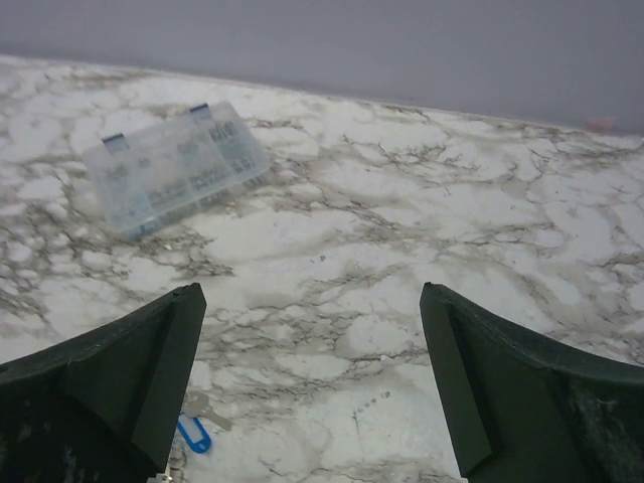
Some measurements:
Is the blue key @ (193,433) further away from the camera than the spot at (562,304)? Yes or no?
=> No
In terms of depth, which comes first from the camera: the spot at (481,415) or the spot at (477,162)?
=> The spot at (481,415)
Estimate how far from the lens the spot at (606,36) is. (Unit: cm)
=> 48.9 cm
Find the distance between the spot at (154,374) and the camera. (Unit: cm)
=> 10.9 cm
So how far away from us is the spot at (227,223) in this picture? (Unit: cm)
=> 49.0 cm
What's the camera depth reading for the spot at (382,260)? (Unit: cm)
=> 47.0 cm
